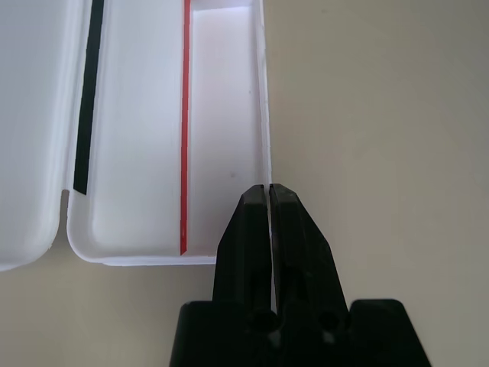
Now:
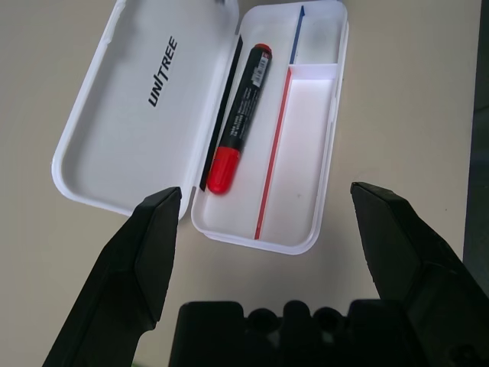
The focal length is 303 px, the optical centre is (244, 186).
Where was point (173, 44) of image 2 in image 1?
out of view
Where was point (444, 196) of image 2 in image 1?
[480, 159]
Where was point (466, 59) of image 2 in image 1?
out of view
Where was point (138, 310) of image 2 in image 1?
on the gripper
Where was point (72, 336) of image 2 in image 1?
on the gripper
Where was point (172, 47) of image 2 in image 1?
out of view
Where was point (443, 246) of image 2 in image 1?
on the gripper
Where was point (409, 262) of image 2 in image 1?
on the gripper
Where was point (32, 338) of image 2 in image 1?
out of view
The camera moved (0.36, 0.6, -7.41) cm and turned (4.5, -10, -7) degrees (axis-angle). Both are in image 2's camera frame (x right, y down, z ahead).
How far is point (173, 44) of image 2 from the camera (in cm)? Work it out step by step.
Same point in image 1: out of view, so can't triangulate
Depth by eye ≈ 20.7 cm
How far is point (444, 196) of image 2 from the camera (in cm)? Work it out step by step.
Same point in image 1: (480, 159)
Lens distortion: small
Without the rotation = (480, 159) rotated by (-4.5, 10, 7) degrees = (580, 218)
Parallax in x = 580 − 444 = 136 px
Pixels from centre = 580 − 244 = 336 px
Depth = (focal length × move right − pixels from centre × move ahead) ÷ parallax = (303 × 0.36 − 336 × (-7.41)) ÷ 136 = (109.08 − (-2489.76)) ÷ 136 = 2598.84 ÷ 136 = 19.1 cm
